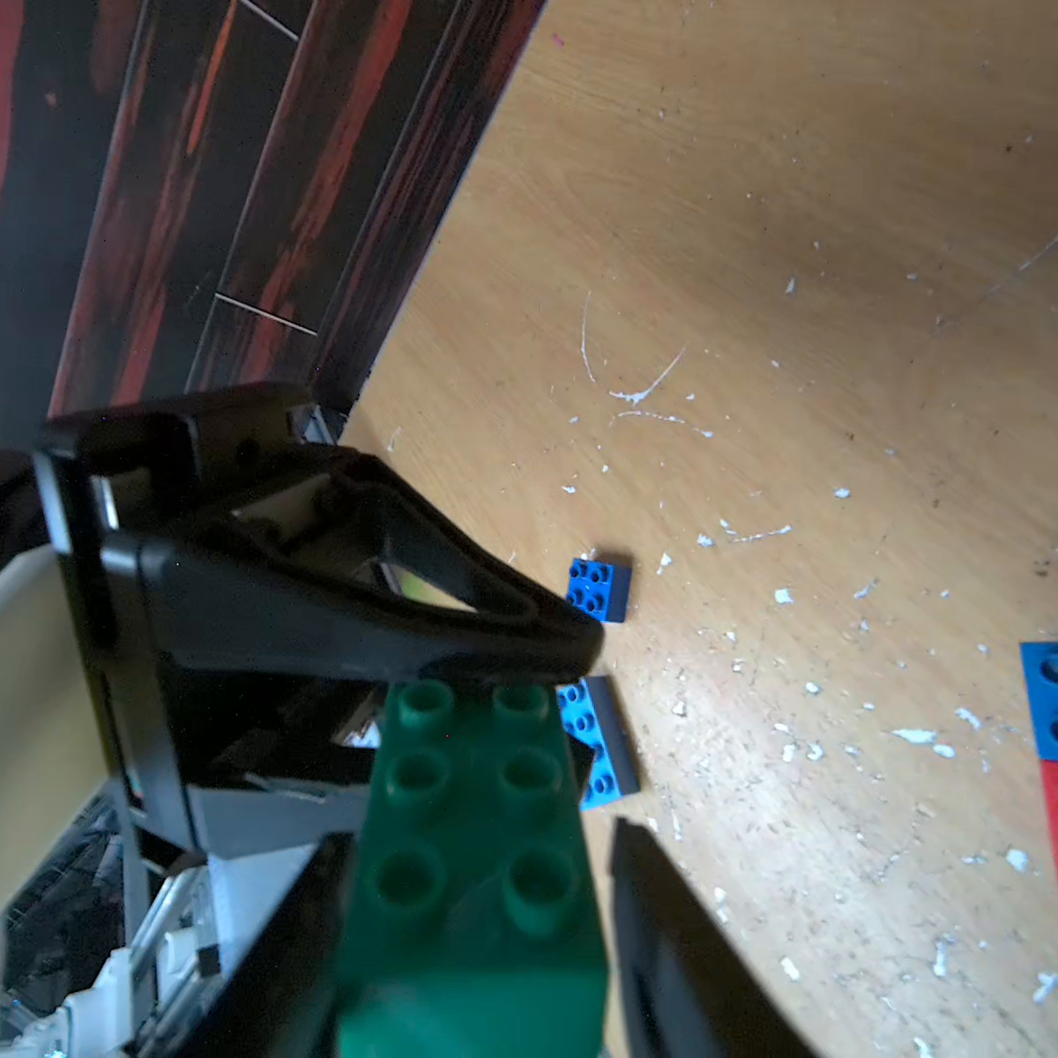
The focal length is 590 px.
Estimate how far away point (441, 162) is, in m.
0.595
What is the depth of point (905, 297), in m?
0.265
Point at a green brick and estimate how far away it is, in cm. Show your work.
Position in the image: (465, 918)
Opposite edges: (350, 868), (590, 868)
Size in the image = 590 - 350 = 240 px
Real size ≈ 3.1 cm
Distance from the camera = focal length * real size / size in the image = 590 * 3.1 / 240 = 7.6 cm
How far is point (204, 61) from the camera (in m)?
0.497
